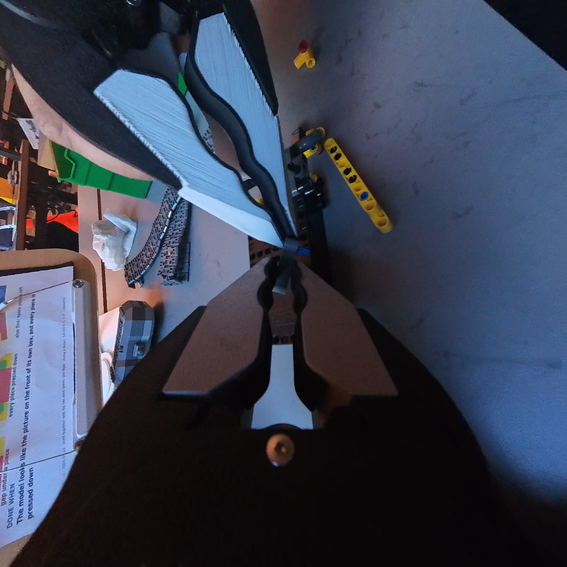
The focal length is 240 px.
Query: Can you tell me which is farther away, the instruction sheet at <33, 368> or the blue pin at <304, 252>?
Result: instruction sheet
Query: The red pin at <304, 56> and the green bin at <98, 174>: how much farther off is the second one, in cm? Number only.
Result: 12.8
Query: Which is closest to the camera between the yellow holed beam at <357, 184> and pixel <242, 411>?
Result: pixel <242, 411>
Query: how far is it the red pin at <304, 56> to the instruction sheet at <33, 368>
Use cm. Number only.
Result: 41.8
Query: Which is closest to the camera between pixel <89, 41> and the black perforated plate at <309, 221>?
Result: pixel <89, 41>
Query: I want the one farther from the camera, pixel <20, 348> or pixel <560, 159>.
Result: pixel <20, 348>
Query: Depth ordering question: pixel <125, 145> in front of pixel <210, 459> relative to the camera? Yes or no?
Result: No.
